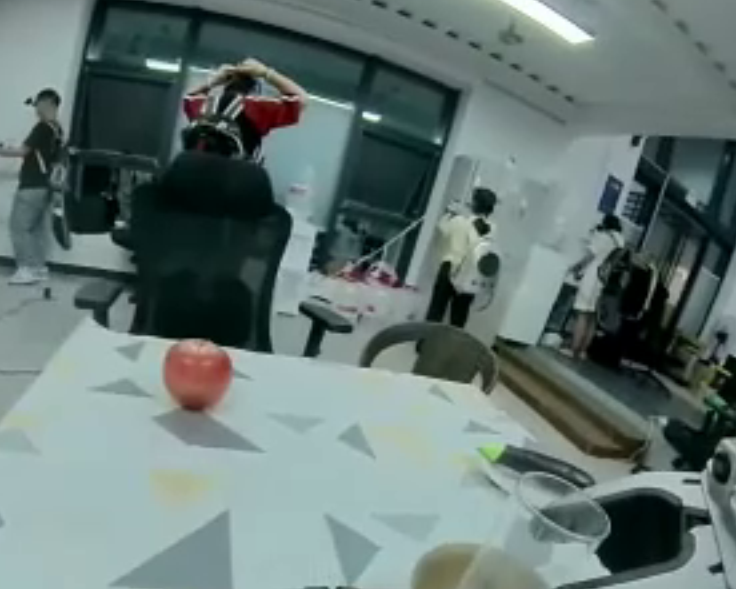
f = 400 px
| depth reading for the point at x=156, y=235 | 45 inches |
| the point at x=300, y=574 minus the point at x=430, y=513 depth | -5 inches |
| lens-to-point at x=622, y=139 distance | 169 inches |
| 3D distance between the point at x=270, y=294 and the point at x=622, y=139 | 186 inches |
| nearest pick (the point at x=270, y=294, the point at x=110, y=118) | the point at x=270, y=294 |
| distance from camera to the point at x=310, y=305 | 45 inches |
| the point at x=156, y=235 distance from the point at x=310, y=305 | 20 inches |
